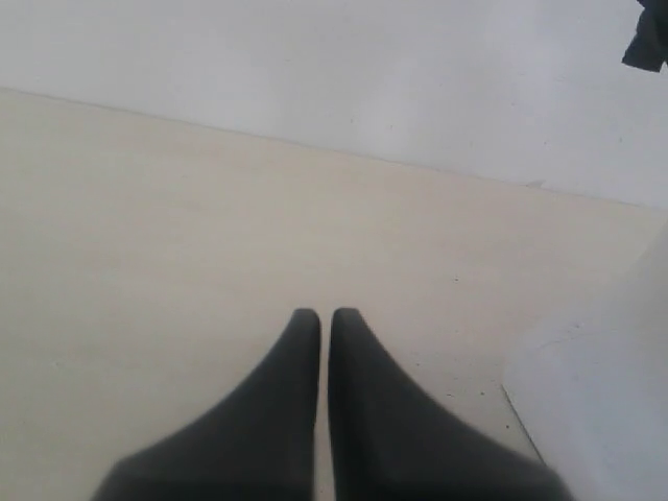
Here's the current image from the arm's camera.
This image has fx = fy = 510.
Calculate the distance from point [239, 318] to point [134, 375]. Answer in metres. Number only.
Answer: 0.086
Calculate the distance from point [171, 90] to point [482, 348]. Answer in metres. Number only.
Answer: 0.471
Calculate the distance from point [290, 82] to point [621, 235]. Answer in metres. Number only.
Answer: 0.467
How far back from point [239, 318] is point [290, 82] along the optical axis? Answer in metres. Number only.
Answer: 0.248
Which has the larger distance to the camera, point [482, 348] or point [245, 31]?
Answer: point [245, 31]
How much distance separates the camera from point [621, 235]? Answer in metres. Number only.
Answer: 0.671
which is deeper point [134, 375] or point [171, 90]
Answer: point [171, 90]
